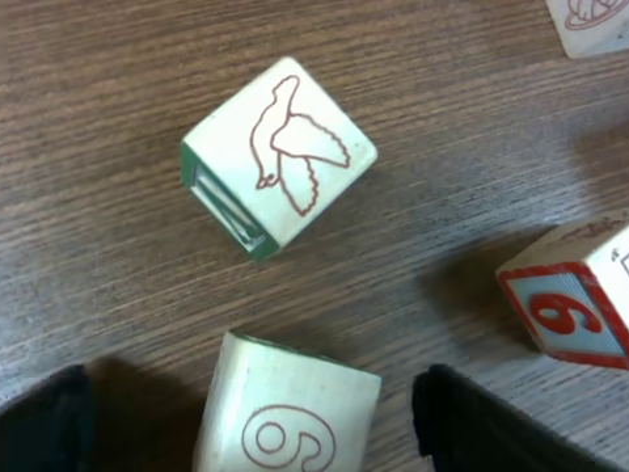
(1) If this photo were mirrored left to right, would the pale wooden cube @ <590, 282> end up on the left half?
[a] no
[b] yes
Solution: [b] yes
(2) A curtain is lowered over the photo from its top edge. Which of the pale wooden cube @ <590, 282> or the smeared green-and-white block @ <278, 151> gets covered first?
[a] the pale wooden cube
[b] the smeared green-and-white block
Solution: [b] the smeared green-and-white block
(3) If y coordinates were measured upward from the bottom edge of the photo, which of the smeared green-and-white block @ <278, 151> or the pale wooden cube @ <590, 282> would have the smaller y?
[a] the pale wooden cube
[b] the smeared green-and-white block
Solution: [a] the pale wooden cube
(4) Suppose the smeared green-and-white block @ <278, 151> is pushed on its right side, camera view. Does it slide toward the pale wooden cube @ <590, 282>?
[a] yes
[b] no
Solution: [b] no
